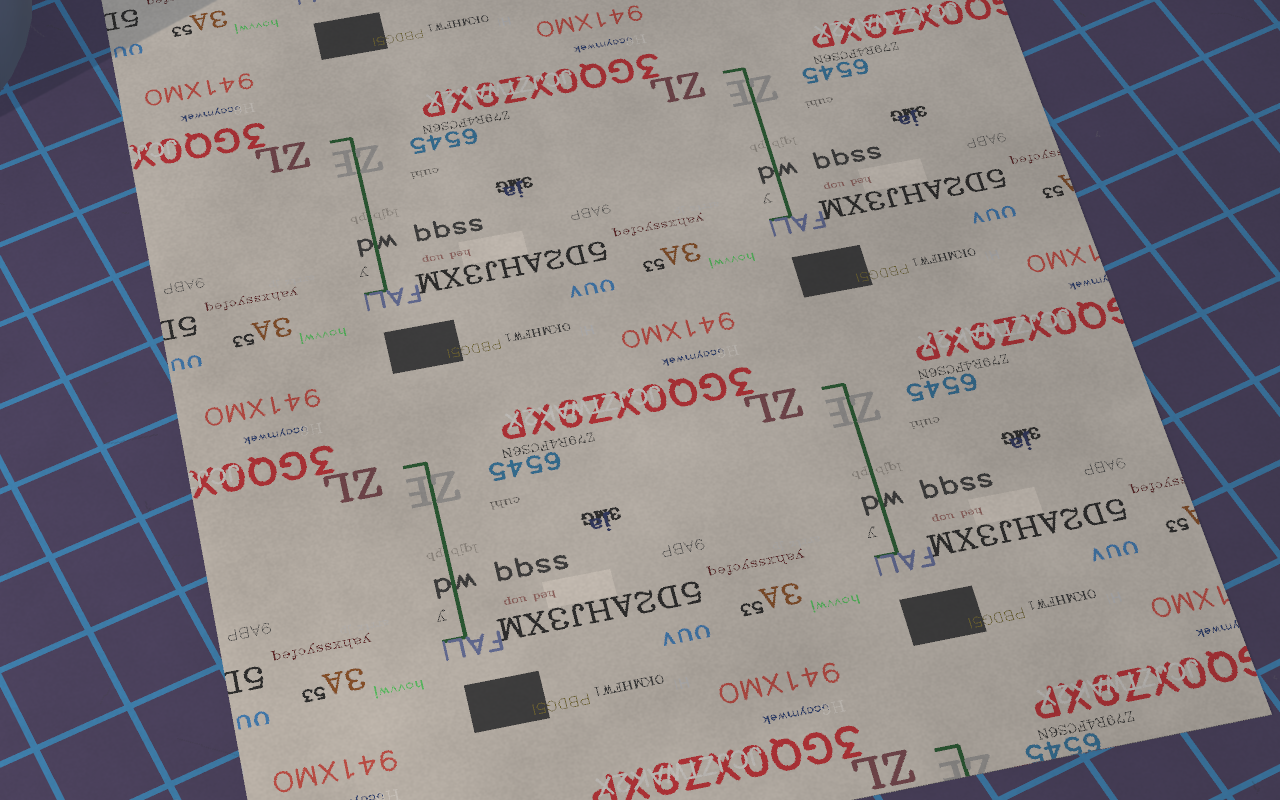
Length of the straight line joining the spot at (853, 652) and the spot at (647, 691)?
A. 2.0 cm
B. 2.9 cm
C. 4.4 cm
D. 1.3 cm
C
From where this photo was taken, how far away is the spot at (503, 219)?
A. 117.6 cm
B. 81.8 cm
B
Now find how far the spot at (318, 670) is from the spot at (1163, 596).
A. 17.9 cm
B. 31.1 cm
A
